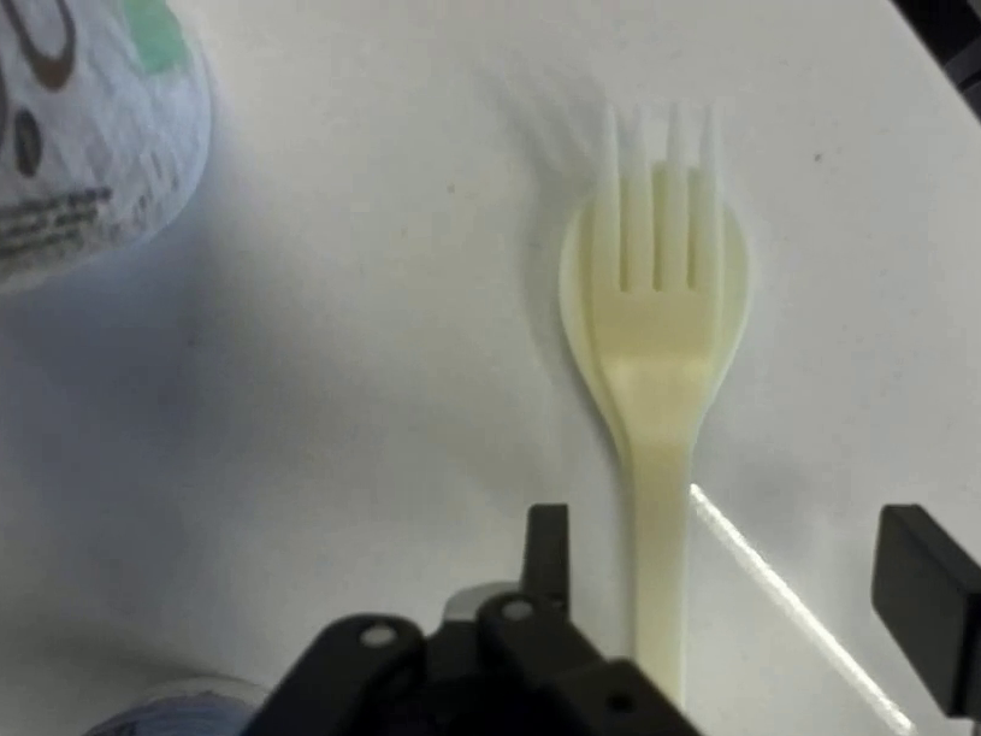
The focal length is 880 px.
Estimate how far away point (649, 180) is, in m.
0.166
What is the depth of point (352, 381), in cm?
17.8
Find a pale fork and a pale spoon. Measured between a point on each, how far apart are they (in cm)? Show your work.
Pale fork: pixel (657, 405), depth ≈ 17.2 cm
Pale spoon: pixel (737, 271), depth ≈ 17.0 cm
Difference across the image ≈ 3.0 cm
Depth difference = 17.2 − 17.0 = 0.2 cm
Distance = √(difference across the image² + depth difference²) = √(3.0² + 0.2²) = 3.0 cm
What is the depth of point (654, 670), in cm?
19.1
